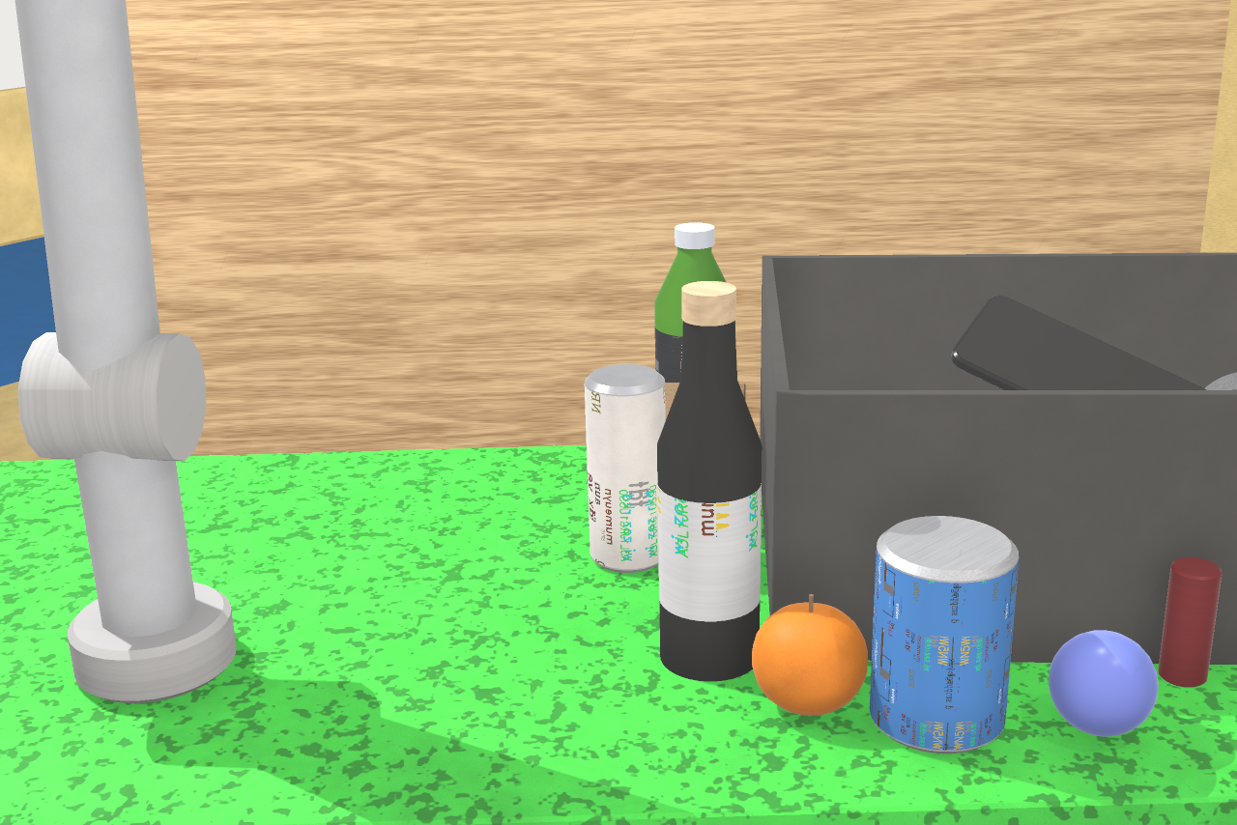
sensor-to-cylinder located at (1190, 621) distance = 833 millimetres
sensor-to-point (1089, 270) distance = 1088 millimetres
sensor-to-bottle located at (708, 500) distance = 825 millimetres
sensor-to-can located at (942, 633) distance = 763 millimetres
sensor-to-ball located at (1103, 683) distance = 776 millimetres
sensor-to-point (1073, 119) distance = 1427 millimetres
